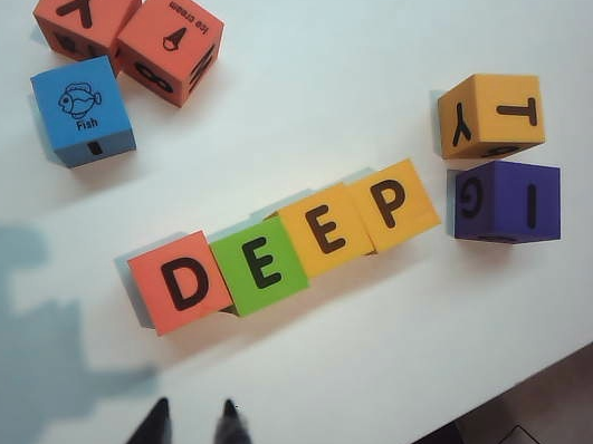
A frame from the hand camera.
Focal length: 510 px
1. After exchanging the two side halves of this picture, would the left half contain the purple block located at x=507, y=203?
Yes.
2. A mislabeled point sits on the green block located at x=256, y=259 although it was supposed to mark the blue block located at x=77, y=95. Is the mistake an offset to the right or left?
Right.
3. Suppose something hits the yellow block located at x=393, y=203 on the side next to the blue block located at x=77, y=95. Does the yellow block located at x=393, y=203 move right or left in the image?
Right.
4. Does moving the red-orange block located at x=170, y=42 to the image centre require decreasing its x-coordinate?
No.
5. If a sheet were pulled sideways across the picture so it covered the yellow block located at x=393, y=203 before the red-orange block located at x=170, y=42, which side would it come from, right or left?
Right.
